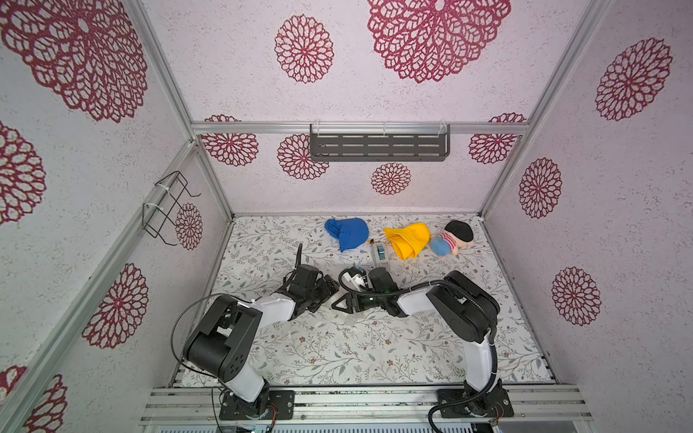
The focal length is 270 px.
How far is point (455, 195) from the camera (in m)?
1.22
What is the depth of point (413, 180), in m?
1.16
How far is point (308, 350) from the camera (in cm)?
85.7
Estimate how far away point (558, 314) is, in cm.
85.8
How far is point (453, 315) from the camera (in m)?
0.54
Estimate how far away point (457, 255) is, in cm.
108.2
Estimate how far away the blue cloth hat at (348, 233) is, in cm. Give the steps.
Edge pixels: (342, 219), (354, 247)
Actual span ≈ 13.2 cm
Span in the image = √((354 − 342)² + (247 − 219)²) = 30 px
Distance from the camera = focal length × actual span ÷ span in the image = 270 × 13.2 ÷ 30 = 118.8 cm
